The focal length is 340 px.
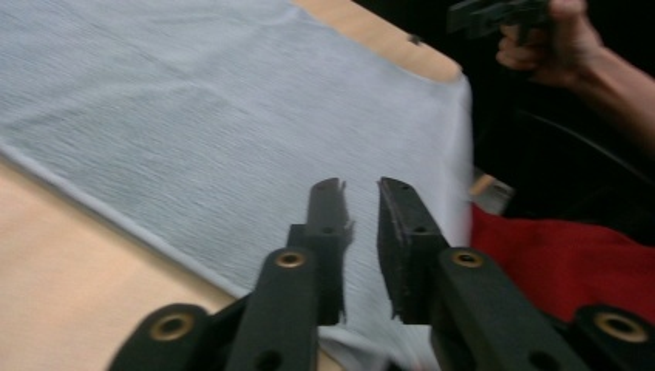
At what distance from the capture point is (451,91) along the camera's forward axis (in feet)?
1.489

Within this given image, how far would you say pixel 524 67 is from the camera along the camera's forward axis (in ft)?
1.303

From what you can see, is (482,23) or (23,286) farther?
(482,23)

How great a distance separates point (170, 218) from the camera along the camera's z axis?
0.168 m

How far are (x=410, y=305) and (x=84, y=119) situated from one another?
201 millimetres

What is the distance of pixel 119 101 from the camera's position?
0.677ft

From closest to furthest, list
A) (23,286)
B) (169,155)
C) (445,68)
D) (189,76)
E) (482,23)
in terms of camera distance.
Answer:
(23,286)
(169,155)
(189,76)
(482,23)
(445,68)

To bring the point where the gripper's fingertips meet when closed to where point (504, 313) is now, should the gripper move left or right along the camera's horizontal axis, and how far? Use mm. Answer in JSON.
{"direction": "right", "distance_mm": 19}

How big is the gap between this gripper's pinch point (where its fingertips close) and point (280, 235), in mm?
85

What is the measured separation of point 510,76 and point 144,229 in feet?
1.445

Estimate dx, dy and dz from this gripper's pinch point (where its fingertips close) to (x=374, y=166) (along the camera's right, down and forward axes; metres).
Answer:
(0.028, -0.023, 0.158)

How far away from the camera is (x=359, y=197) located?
23.8 centimetres

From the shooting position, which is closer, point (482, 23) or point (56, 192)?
point (56, 192)

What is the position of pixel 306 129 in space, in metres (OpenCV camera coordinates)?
(-0.017, -0.046, 0.270)

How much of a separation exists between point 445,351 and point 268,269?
40 mm

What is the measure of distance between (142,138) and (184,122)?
3.0 cm

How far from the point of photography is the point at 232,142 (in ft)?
0.734

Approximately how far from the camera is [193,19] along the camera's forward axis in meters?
0.313

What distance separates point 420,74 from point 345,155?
25.6cm

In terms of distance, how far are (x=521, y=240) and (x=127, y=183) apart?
31.9cm

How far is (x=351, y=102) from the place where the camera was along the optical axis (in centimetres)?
32.9

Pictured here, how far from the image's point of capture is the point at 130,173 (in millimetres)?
177

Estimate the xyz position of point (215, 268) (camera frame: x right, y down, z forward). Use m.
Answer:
(-0.054, 0.039, 0.160)

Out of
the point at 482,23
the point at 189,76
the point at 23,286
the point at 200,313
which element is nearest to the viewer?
the point at 200,313

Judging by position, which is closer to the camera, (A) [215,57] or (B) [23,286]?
(B) [23,286]

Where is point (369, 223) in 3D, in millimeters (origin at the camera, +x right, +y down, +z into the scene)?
(28, 25, 225)

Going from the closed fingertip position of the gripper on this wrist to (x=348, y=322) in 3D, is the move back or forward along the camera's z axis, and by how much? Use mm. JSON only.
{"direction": "forward", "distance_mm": 59}
